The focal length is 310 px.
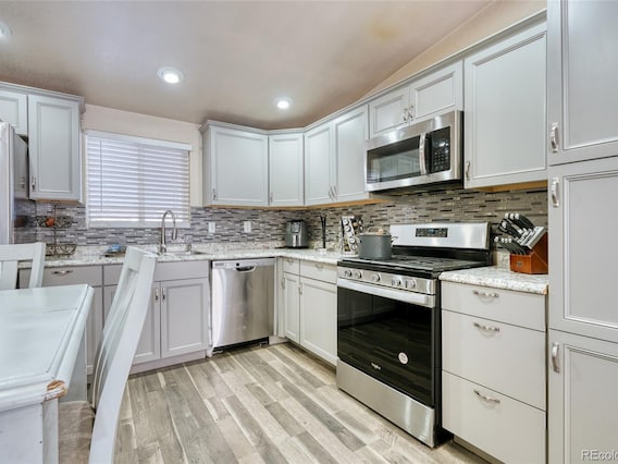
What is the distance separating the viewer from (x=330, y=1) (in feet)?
6.35

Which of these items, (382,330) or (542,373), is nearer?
(542,373)

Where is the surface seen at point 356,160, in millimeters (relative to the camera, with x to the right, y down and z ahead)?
(396, -600, 2648)

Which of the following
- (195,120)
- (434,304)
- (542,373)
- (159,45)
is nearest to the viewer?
(542,373)

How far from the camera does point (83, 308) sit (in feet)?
3.37

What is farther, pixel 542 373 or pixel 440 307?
pixel 440 307

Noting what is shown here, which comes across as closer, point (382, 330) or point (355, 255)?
point (382, 330)

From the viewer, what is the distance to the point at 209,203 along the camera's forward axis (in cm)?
310

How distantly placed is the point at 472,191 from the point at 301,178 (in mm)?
1640

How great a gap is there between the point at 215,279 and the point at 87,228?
3.98 feet

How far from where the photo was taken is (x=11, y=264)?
151 centimetres

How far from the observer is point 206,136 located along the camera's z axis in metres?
3.15

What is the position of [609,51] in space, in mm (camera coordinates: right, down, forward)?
(1072, -642, 1139)

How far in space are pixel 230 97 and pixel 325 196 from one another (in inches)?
49.7

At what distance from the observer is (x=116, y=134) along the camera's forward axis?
112 inches

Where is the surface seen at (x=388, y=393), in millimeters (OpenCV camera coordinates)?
(460, 932, 1819)

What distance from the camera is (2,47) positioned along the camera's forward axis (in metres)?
2.03

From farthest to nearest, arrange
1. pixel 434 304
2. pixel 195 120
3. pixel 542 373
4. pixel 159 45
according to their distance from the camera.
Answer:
pixel 195 120
pixel 159 45
pixel 434 304
pixel 542 373

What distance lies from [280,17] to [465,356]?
2.28m

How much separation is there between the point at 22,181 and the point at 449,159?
288 centimetres

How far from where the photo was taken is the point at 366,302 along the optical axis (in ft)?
6.51

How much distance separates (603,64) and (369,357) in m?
1.75

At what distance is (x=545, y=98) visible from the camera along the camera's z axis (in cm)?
151
